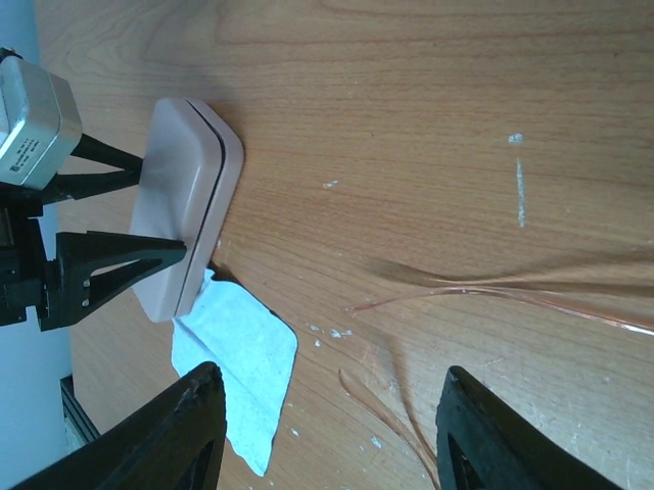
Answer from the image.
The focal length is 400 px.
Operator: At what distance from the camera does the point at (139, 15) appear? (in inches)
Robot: About 12.5 in.
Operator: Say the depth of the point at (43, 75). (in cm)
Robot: About 18.1 cm.
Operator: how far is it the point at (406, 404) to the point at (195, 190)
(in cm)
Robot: About 17.2 cm.
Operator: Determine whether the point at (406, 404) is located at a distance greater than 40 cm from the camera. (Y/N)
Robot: N.
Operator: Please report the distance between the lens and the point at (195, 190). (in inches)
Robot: About 9.7 in.
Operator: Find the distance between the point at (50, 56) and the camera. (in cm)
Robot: About 48.7 cm.
